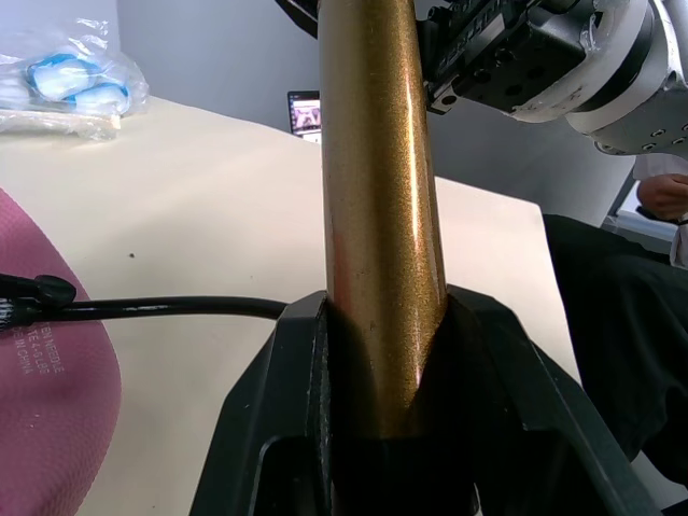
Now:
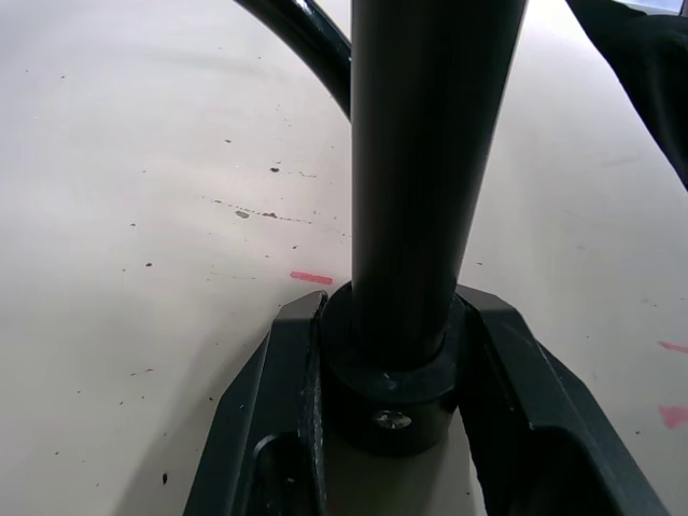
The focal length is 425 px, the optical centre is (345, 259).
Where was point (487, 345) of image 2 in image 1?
on the gripper
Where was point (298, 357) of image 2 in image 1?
on the gripper
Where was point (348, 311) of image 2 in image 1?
on the gripper
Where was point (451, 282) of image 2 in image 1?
on the gripper
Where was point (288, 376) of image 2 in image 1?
on the gripper
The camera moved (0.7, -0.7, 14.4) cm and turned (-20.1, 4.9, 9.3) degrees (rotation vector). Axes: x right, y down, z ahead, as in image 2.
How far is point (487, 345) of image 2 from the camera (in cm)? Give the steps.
In image 1: it moves with the camera, so can't triangulate
Estimated depth ≈ 6.9 cm
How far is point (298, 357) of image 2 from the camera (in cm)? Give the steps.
In image 1: it moves with the camera, so can't triangulate
Estimated depth ≈ 6.7 cm
